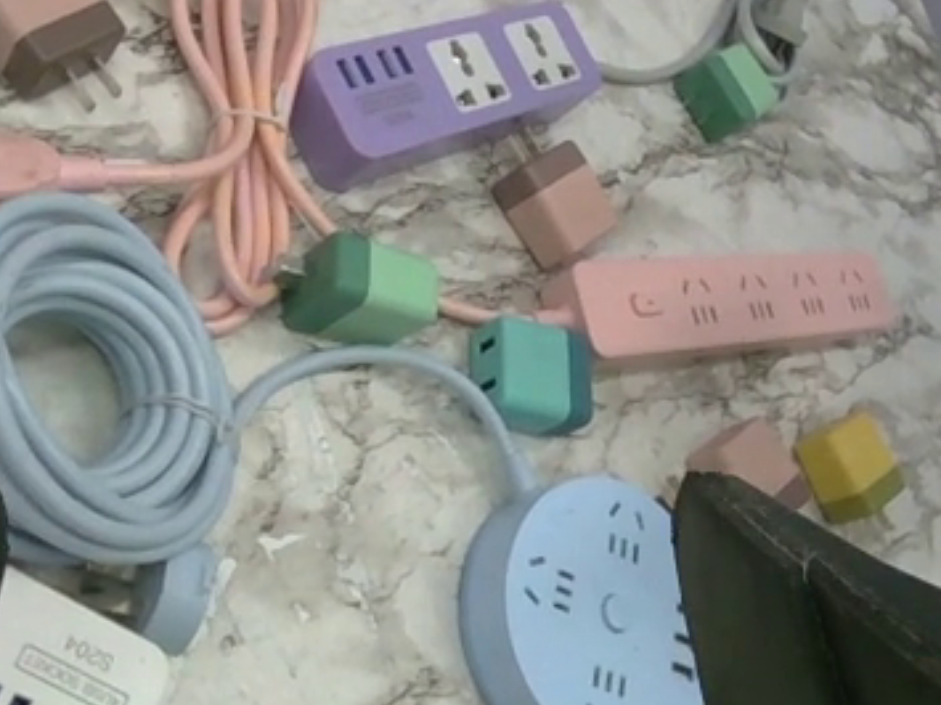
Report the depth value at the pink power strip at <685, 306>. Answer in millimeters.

Its depth is about 523 millimeters.

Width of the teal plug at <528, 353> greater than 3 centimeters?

yep

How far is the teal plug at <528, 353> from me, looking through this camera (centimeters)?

That's 46.5 centimeters.

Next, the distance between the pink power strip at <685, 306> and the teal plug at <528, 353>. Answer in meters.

The distance is about 0.100 meters.

